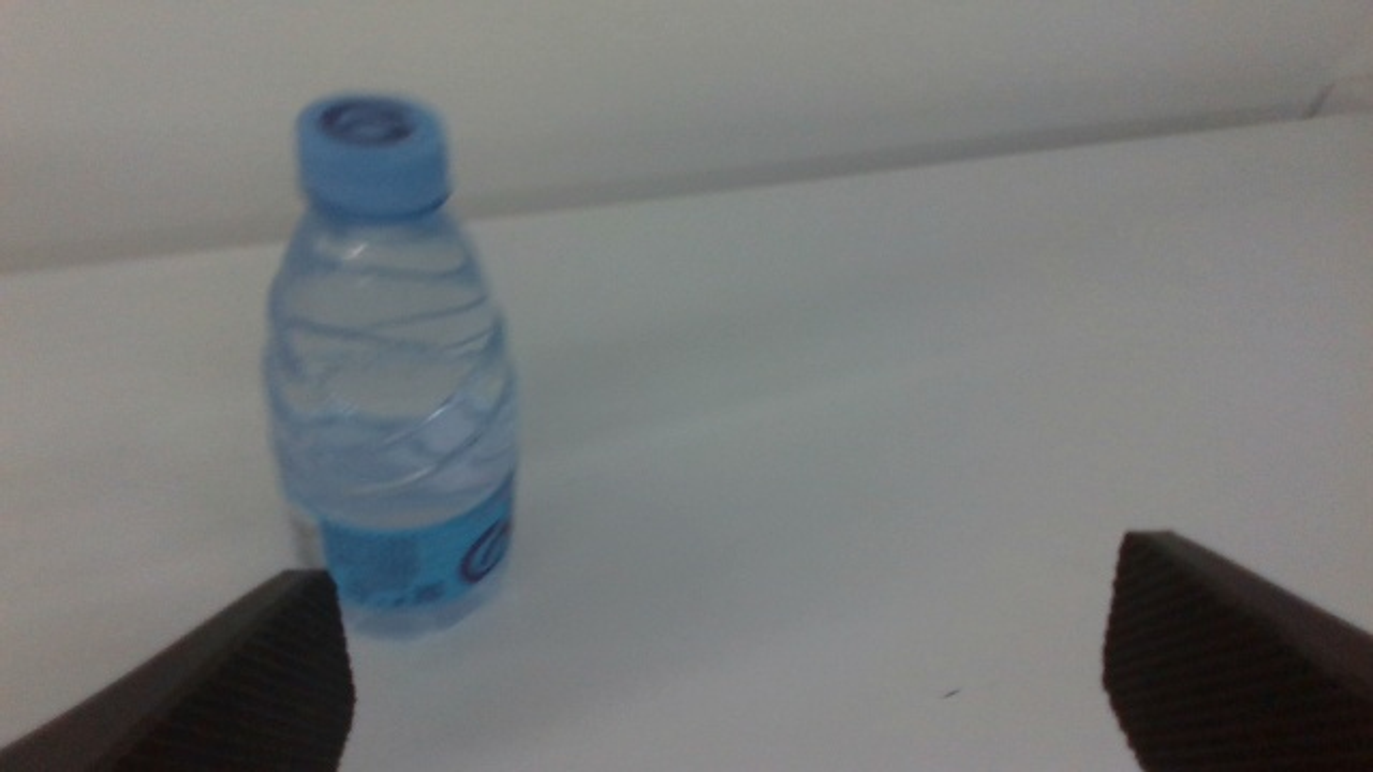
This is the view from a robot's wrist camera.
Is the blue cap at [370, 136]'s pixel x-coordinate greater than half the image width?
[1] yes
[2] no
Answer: [2]
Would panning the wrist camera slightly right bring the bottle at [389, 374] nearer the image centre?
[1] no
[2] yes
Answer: [1]
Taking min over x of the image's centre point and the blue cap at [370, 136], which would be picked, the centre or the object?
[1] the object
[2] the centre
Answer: [1]
